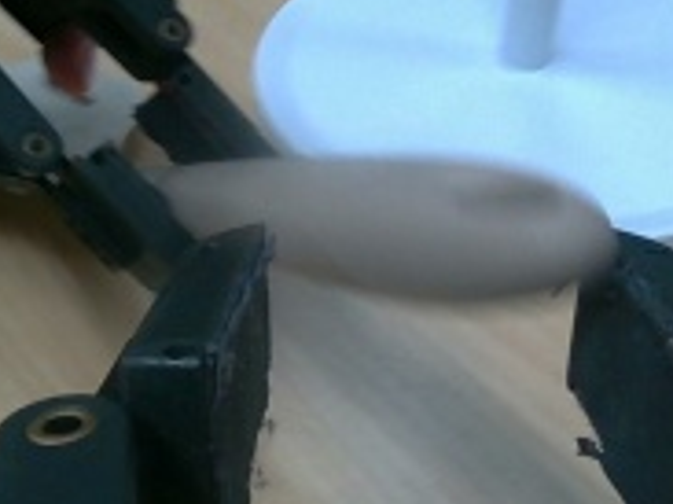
estimated depth of the point at (384, 93) - 0.295 m
the point at (259, 244) distance from viewpoint - 0.101 m
the point at (259, 299) depth from viewpoint - 0.093 m
estimated depth of the point at (421, 454) - 0.198 m
range the point at (259, 244) to the point at (384, 93) - 0.204 m
the point at (200, 218) distance from lens - 0.163 m
d(the point at (255, 288), the point at (608, 454)) - 0.046 m
